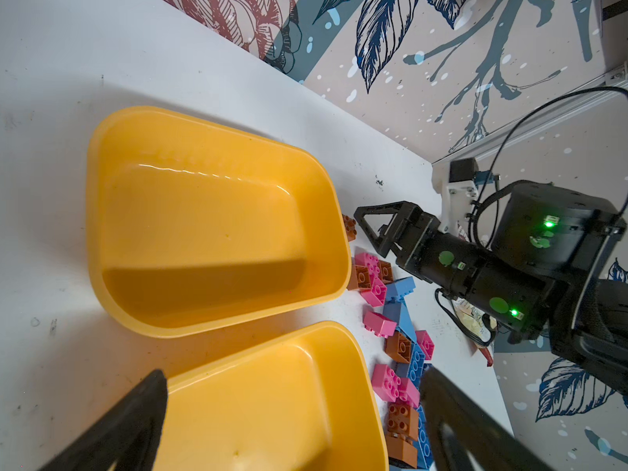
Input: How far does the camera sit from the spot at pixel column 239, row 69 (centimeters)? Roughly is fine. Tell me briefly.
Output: 37 centimeters or so.
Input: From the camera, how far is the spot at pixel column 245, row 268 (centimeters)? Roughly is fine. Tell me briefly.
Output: Looks like 28 centimeters.
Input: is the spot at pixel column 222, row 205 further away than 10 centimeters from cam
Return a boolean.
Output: true
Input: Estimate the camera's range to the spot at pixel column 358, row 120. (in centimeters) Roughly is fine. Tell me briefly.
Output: About 58 centimeters.
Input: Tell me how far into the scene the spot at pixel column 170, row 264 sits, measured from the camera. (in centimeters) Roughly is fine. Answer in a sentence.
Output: It's roughly 23 centimeters from the lens.
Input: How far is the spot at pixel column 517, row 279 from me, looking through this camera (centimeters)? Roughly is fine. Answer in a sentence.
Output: The spot at pixel column 517, row 279 sits about 26 centimeters away.
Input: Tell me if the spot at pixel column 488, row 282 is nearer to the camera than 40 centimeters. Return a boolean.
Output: true
